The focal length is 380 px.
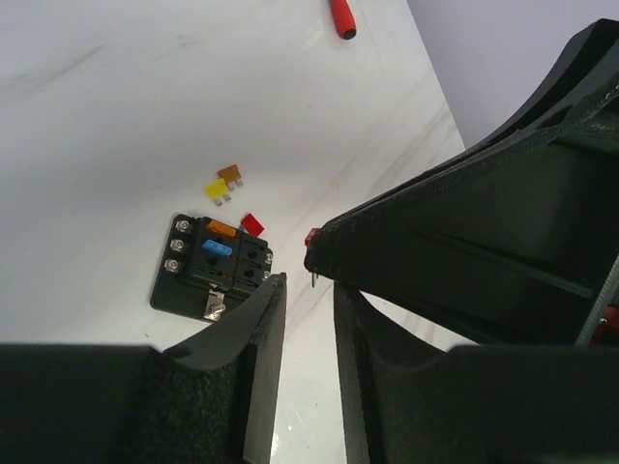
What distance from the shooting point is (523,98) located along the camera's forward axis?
2.032 feet

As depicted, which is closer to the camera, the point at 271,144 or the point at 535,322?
the point at 535,322

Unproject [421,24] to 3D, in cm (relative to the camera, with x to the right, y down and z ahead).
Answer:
(19.9, -37.2, 66.8)

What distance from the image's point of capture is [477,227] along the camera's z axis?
0.353 ft

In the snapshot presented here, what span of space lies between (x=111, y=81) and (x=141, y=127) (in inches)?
1.50

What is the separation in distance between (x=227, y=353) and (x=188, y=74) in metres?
0.309

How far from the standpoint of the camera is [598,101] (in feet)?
0.284

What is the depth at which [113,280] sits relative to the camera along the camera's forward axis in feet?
0.779

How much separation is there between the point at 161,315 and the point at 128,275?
34mm

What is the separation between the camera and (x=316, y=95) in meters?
0.422

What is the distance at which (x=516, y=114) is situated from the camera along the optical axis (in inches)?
4.99

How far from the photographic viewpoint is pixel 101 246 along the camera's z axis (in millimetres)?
239

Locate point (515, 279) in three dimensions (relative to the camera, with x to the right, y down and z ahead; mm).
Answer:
(58, 13, 105)

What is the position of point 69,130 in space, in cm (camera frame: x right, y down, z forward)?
(-15.8, -6.7, 24.6)

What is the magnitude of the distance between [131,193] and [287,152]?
0.515 ft

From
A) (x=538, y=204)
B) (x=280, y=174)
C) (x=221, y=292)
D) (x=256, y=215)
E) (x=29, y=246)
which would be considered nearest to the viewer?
(x=538, y=204)

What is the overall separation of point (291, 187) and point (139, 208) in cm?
14.3

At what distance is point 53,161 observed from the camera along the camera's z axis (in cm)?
23.5

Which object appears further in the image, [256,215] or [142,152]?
[256,215]

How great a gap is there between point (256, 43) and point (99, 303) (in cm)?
29.2

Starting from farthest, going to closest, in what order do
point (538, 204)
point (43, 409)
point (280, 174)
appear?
1. point (280, 174)
2. point (538, 204)
3. point (43, 409)

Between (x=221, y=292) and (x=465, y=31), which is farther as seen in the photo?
(x=465, y=31)

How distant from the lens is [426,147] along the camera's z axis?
549mm
